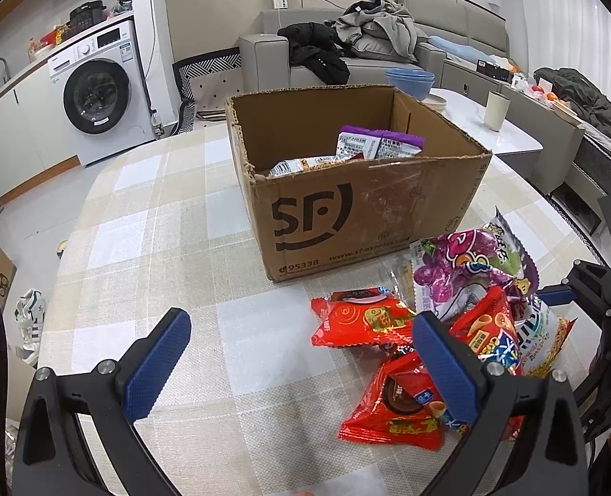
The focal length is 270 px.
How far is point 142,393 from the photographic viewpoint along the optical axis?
6.1 cm

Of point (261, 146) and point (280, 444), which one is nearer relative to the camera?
point (280, 444)

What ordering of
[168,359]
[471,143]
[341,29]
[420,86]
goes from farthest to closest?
[341,29]
[420,86]
[471,143]
[168,359]

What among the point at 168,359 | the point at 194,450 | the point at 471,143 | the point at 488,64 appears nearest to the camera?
the point at 168,359

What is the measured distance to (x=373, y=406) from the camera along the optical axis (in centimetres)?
14.2

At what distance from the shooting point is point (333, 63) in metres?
1.230

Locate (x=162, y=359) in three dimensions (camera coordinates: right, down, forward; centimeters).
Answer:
(-5.0, 4.0, 7.8)

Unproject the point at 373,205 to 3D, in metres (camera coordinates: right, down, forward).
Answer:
(0.047, -0.029, 0.179)

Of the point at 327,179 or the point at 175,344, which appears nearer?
the point at 175,344

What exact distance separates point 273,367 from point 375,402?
0.075 metres

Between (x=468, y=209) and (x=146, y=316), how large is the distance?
377 mm

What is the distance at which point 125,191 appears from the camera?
32.2 cm

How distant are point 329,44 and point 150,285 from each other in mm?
1643

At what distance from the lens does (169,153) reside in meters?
0.389

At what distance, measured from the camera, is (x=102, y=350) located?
0.172 m

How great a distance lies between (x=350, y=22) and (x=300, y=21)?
0.386 metres

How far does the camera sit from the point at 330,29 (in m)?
1.229

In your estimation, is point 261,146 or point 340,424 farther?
point 261,146

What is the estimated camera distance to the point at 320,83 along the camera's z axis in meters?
1.308

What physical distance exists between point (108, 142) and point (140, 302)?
5.469 ft

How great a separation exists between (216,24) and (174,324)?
88.31 inches

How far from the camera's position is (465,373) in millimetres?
64

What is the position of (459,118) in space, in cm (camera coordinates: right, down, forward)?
(57.8, -47.7, 79.1)
